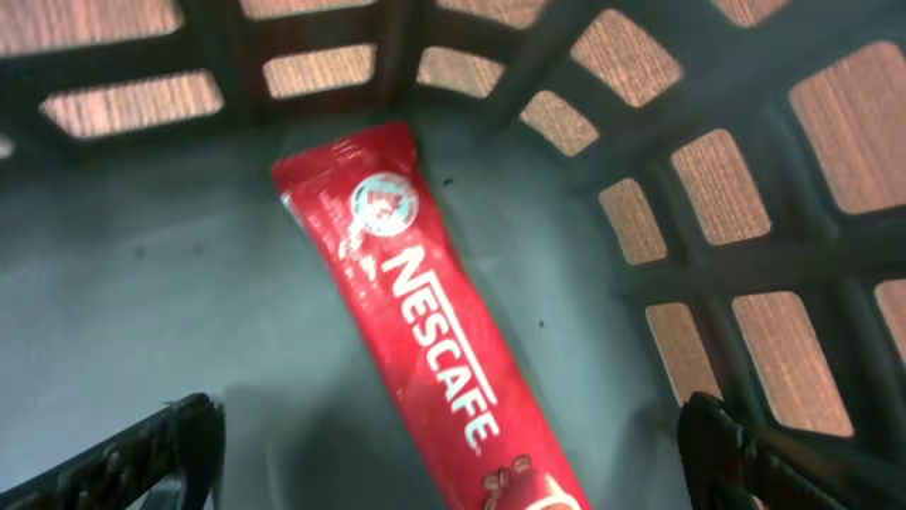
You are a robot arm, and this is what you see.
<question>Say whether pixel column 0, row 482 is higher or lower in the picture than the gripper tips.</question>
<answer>Lower</answer>
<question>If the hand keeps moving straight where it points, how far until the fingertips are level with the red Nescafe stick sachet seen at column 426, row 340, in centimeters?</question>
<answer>Roughly 1.9 centimeters</answer>
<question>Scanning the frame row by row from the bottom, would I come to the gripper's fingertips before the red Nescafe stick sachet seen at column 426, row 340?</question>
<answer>Yes</answer>
